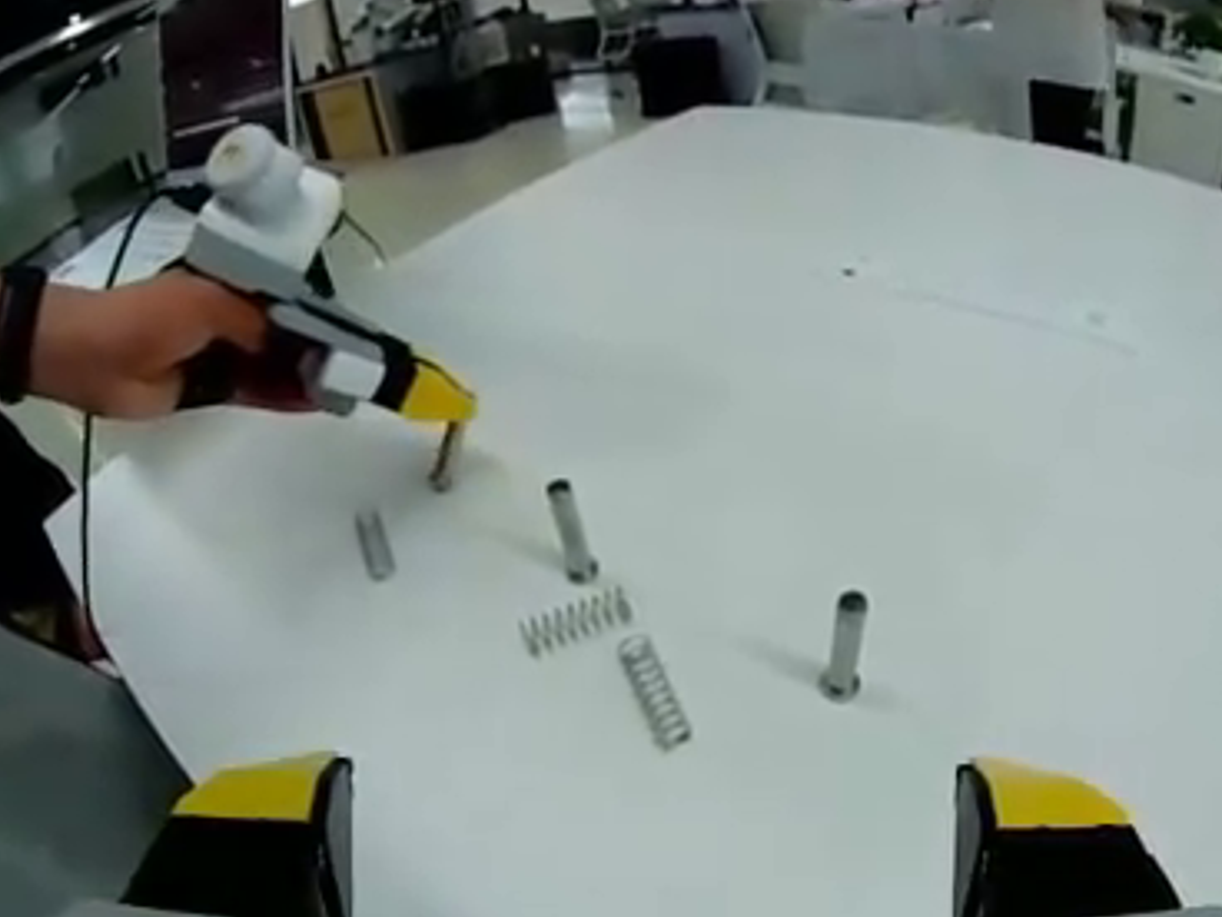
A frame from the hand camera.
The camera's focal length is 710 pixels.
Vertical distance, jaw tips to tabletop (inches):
5.4
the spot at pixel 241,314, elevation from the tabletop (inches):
6.1
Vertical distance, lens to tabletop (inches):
10.5
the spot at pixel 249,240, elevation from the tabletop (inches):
7.4
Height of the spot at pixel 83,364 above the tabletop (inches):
6.7
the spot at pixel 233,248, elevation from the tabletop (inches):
7.3
